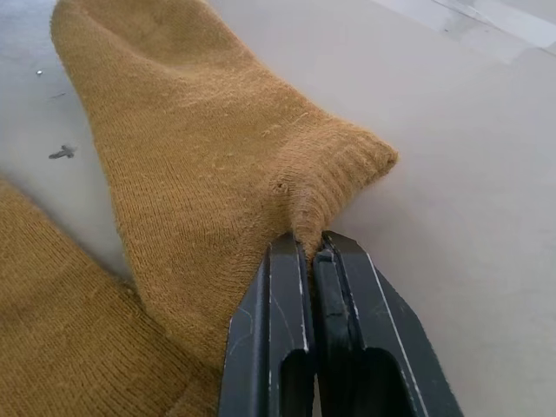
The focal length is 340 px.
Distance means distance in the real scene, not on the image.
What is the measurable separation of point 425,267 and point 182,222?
72 mm

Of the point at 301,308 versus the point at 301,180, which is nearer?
the point at 301,308

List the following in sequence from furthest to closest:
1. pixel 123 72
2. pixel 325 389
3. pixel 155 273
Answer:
1. pixel 123 72
2. pixel 155 273
3. pixel 325 389

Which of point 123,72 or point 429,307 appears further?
point 123,72

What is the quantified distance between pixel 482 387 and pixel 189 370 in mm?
71

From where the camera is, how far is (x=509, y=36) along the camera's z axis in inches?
7.07

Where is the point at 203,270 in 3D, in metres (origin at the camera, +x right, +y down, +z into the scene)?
(-0.019, 0.017, 0.092)

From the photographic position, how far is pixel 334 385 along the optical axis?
61mm

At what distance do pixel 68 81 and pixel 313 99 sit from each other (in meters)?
0.111

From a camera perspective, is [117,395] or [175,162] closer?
[117,395]

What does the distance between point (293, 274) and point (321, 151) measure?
0.047 meters

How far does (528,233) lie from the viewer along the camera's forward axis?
0.356ft

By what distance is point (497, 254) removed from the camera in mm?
103

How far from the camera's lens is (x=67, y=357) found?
0.265 ft

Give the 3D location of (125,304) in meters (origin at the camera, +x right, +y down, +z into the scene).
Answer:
(-0.039, 0.025, 0.089)

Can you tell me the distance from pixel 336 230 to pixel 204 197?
0.136 ft

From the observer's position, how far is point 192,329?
0.267ft

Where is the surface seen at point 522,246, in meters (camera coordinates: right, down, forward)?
(0.078, 0.012, 0.106)

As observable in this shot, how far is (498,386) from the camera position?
83 mm

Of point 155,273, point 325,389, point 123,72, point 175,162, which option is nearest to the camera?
point 325,389

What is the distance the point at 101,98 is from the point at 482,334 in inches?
5.93

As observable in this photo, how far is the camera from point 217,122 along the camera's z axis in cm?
12.4

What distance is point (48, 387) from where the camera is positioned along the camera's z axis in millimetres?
77
